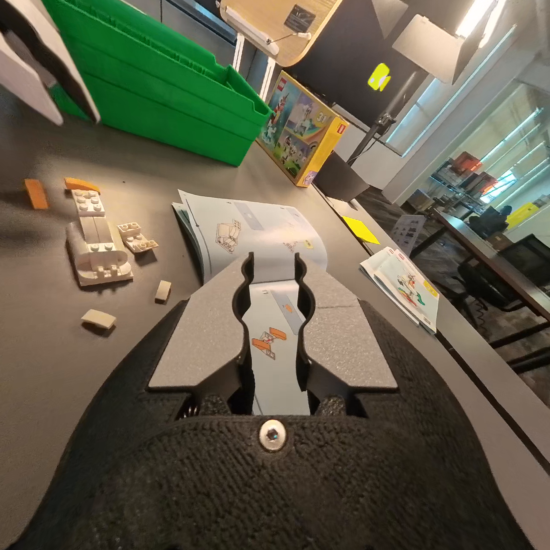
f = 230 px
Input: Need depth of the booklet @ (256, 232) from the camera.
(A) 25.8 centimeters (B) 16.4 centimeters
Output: (A) 25.8 centimeters
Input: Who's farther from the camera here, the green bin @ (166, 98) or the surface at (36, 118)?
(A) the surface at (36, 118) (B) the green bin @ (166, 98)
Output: (B) the green bin @ (166, 98)
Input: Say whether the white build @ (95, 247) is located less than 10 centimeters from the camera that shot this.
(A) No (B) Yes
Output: (A) No
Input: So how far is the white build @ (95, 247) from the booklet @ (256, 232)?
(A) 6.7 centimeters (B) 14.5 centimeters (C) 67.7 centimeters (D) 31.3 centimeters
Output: (B) 14.5 centimeters
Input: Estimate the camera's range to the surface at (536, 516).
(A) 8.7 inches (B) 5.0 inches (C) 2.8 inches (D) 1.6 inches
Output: (A) 8.7 inches
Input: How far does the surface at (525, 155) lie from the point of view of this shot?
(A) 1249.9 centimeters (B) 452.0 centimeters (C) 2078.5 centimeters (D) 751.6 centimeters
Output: (B) 452.0 centimeters
